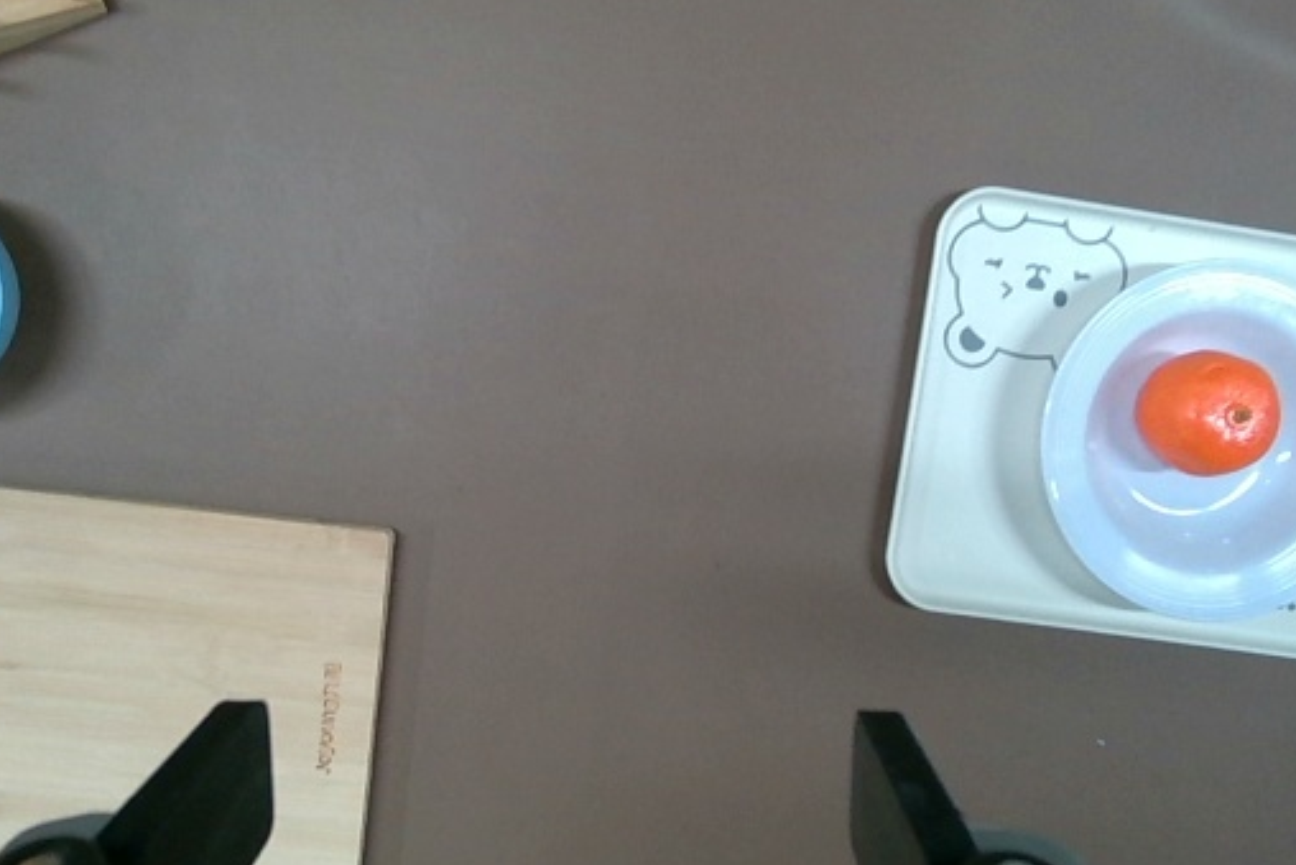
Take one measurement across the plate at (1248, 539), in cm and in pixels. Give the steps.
Real size ≈ 22.8 cm
Edges: (1216, 261), (1216, 618)
Size in the image = 618 - 261 = 357 px
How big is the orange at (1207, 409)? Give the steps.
Real size ≈ 7.4 cm
Edges: (1207, 350), (1207, 473)
Size in the image = 473 - 350 = 123 px
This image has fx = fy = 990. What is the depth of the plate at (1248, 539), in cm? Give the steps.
Distance = focal length × real size / size in the image = 990 × 22.8 / 357 = 63.2 cm
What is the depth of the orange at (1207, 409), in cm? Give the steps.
Distance = focal length × real size / size in the image = 990 × 7.4 / 123 = 59.6 cm
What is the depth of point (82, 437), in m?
0.602
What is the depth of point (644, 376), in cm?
61.7
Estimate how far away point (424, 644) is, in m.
0.616
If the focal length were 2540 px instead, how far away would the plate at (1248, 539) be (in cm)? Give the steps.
Distance = focal length × real size / size in the image = 2540 × 22.8 / 357 = 162.2 cm
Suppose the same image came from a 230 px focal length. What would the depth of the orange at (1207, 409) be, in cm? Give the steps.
Distance = focal length × real size / size in the image = 230 × 7.4 / 123 = 13.8 cm
